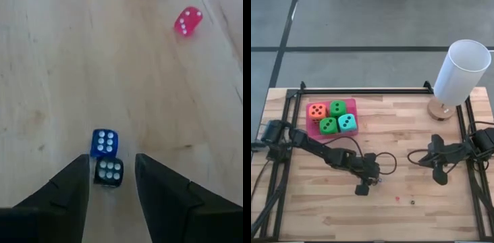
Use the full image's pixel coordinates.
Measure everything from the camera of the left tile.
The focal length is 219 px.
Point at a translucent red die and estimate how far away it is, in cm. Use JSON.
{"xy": [187, 21], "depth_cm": 15.1}
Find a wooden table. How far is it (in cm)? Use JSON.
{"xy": [12, 101], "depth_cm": 12.8}
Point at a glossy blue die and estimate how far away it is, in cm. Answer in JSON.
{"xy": [105, 142], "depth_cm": 11.1}
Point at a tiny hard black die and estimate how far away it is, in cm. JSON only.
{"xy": [109, 171], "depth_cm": 10.5}
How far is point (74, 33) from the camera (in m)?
0.15
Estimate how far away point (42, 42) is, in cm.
14.4
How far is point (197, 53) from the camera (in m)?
0.15
